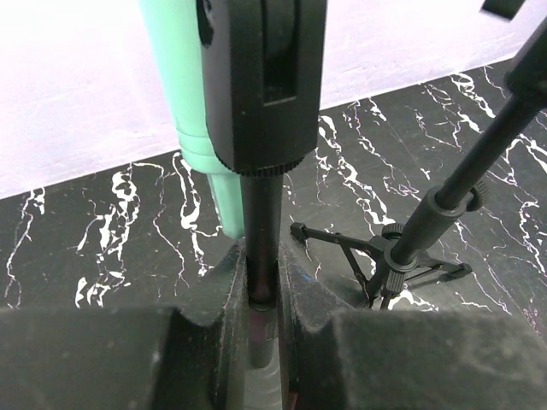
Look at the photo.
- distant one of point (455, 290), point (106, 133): point (106, 133)
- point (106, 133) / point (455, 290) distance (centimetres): 38.0
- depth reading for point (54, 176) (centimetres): 37.4
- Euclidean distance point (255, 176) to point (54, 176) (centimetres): 38.0
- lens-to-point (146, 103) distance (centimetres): 34.3
